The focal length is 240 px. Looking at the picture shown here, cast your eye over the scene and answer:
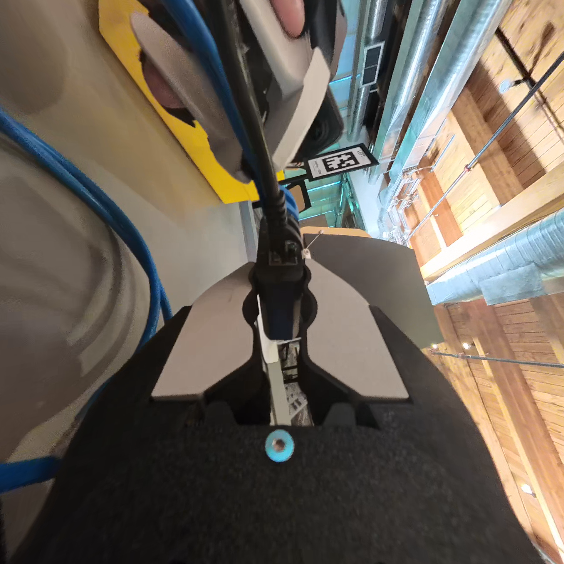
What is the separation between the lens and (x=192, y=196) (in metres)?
0.31

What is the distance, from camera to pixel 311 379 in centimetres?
7.1

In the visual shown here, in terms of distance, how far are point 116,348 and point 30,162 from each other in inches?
4.19

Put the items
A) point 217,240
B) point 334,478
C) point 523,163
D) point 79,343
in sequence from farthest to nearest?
point 523,163, point 217,240, point 79,343, point 334,478

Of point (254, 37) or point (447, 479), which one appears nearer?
point (447, 479)

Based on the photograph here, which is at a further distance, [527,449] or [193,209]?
[527,449]

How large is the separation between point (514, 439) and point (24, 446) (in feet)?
16.55

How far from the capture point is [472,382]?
443.7 centimetres

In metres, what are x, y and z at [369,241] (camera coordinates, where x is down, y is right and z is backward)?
(-0.105, 0.226, -0.609)

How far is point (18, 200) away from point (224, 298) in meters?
0.11

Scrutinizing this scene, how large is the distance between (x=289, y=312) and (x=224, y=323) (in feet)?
0.14

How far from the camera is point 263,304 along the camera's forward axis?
4.61 inches

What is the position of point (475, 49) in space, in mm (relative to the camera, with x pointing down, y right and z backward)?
(-2377, 1977, -2423)

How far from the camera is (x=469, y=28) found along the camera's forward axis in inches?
90.69

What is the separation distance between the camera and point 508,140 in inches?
110.50

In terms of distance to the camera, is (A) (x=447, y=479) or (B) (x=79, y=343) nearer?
(A) (x=447, y=479)

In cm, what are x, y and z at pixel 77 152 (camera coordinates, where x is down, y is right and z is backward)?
(-8.1, -12.8, -14.7)

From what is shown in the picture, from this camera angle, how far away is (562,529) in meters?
2.93

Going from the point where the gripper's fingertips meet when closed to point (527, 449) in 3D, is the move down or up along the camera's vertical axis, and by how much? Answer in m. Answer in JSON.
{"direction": "down", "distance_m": 2.254}

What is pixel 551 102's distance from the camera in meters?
2.29

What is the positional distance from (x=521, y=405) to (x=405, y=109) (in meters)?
4.70

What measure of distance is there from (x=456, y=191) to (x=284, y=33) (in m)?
4.92

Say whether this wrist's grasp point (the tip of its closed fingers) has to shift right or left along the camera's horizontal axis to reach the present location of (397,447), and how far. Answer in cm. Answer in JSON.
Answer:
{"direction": "right", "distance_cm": 2.5}

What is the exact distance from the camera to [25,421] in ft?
0.31

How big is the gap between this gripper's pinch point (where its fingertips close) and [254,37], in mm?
103

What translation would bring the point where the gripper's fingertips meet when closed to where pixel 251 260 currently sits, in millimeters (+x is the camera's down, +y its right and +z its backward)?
(-45, -75, -453)

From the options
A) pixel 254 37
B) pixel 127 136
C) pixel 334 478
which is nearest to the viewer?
pixel 334 478
